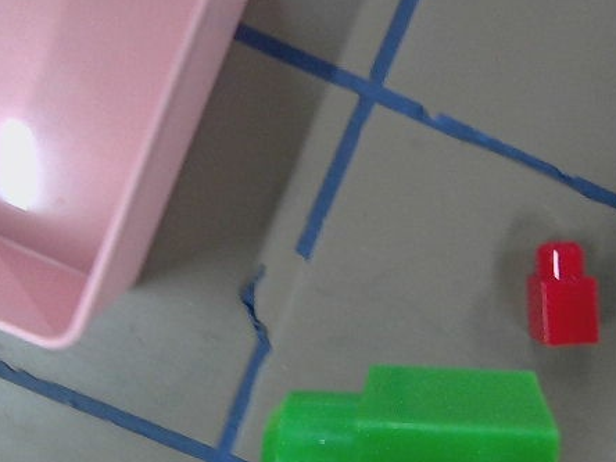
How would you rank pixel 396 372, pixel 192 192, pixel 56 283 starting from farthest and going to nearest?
pixel 192 192 → pixel 56 283 → pixel 396 372

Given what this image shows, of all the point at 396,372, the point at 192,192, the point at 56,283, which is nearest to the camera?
the point at 396,372

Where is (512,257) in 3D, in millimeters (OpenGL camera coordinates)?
(122, -16, -377)

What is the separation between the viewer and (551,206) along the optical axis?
0.37 metres

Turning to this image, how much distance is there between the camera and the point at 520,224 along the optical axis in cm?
37.6

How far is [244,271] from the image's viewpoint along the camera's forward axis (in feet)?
1.26

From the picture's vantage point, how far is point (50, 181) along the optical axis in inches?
15.17

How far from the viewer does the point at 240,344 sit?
38.7cm

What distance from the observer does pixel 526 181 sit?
14.72 inches

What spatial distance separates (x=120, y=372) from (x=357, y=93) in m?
0.22

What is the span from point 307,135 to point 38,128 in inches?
6.07

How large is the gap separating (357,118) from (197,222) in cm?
11.1

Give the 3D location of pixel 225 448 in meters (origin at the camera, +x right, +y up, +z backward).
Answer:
(-0.051, -0.134, -0.391)

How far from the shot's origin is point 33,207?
38.7 centimetres

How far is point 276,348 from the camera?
0.39m

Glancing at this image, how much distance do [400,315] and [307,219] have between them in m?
0.08

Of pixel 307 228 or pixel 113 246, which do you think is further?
pixel 307 228

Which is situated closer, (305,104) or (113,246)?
(113,246)

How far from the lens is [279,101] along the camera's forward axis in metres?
0.38

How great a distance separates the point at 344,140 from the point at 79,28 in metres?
0.16

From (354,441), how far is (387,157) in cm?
26.7

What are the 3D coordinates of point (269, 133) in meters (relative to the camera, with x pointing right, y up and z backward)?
(-0.022, 0.056, -0.379)
